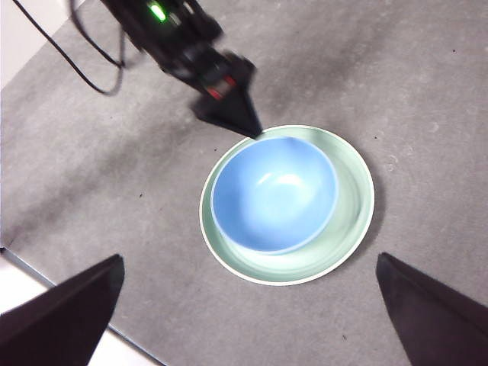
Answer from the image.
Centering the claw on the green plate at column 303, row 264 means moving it two inches to the right and six inches down.
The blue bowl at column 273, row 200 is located twelve inches from the end effector's fingertips.
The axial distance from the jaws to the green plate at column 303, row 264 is eight inches.
